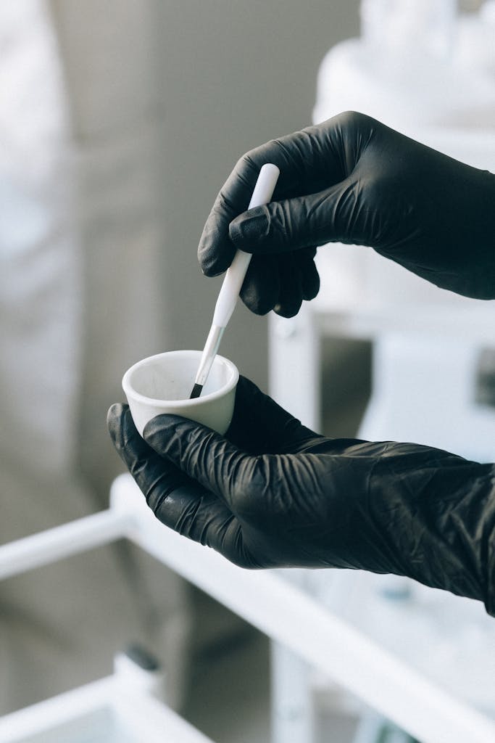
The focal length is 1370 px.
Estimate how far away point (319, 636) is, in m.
0.729
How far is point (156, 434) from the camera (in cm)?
66.4
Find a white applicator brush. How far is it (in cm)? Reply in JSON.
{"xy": [233, 281], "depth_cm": 70.7}
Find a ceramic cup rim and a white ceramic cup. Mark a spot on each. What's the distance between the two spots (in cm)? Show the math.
Ceramic cup rim: pixel (184, 400), depth ~ 66.9 cm
White ceramic cup: pixel (177, 390), depth ~ 72.8 cm
Offset in the image plane ~ 0.8 cm
Depth offset = 72.8 - 66.9 = 5.9 cm
Total distance = sqrt(offset in the image plane**2 + depth offset**2) = sqrt(0.8**2 + 5.9**2) = 6.0 cm
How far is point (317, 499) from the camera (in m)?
0.640
